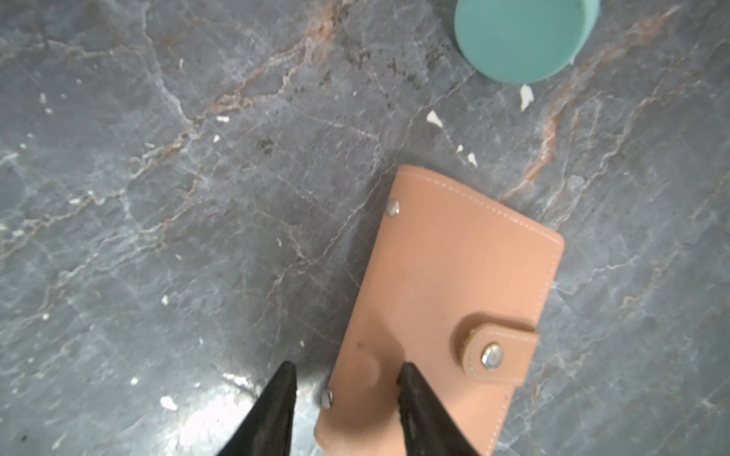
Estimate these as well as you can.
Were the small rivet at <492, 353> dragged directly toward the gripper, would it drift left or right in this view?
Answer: left
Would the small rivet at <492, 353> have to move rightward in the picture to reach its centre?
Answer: no
